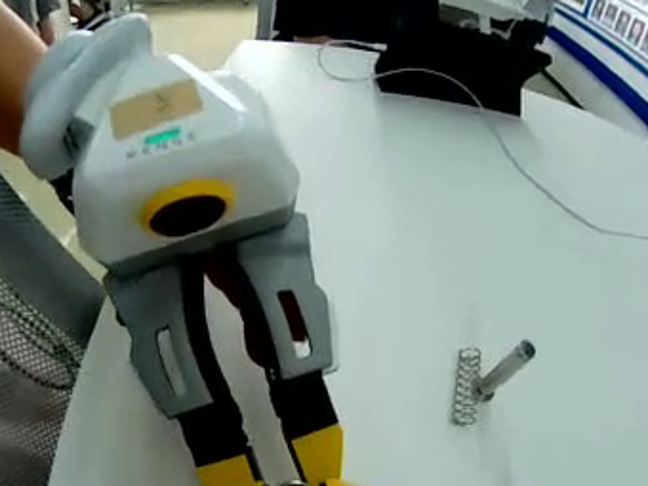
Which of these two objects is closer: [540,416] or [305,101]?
[540,416]

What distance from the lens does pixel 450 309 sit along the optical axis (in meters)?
0.28

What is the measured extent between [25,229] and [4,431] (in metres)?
0.15

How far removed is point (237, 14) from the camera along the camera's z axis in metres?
3.16

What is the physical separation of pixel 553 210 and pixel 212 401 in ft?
1.30

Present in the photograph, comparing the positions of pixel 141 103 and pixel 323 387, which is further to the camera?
pixel 323 387

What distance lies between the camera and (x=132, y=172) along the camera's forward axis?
0.297 feet

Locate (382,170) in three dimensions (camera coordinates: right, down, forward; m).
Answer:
(0.056, -0.070, 0.381)

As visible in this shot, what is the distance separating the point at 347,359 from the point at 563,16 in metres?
4.00

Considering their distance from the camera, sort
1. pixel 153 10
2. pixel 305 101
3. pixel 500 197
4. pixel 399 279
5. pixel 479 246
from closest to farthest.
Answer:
pixel 399 279 < pixel 479 246 < pixel 500 197 < pixel 305 101 < pixel 153 10

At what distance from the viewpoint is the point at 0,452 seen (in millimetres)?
182

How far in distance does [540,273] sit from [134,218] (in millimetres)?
325

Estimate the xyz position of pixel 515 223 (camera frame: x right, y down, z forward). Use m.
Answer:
(0.185, -0.023, 0.357)

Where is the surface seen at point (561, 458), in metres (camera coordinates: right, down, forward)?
(0.162, 0.135, 0.204)

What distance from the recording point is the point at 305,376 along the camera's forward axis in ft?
0.47

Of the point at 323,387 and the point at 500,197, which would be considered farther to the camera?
the point at 500,197

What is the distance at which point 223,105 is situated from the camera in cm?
9.9

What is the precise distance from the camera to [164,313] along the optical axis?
140mm

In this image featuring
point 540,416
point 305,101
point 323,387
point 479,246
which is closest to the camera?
point 323,387

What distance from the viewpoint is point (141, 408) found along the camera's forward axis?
0.20 meters

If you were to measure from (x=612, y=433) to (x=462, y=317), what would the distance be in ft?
0.51

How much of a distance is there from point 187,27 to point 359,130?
10.338ft

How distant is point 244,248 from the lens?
151 mm
